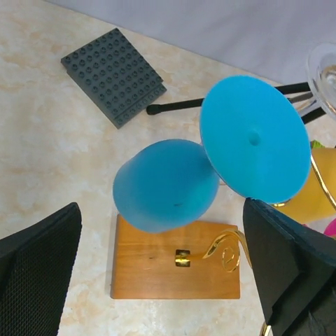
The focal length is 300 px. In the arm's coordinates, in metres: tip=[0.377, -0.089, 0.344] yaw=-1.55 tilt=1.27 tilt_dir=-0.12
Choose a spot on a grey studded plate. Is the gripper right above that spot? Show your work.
Grey studded plate: pixel (114, 75)
Where the gripper would land: (72, 257)
Gap right in the picture ≈ 0.030 m
Gap up in the picture ≈ 0.294 m
Picture right, in the arm's axes = (cos(yaw), sin(yaw)) = (cos(-1.55), sin(-1.55)) = (0.021, -1.000)
Picture up, in the arm's axes = (-sin(yaw), cos(yaw)) = (1.000, 0.021)
Move = gap right × picture right + gap up × picture up = 0.030 × (0.021, -1.000) + 0.294 × (1.000, 0.021) = (0.295, -0.024) m
New position = tip + move = (0.377, -0.089) + (0.295, -0.024) = (0.672, -0.113) m
Distance to move = √(0.295² + (-0.024)²) = 0.296 m
Lined up (within 0.02 m)? 0.296 ≥ 0.02, so no
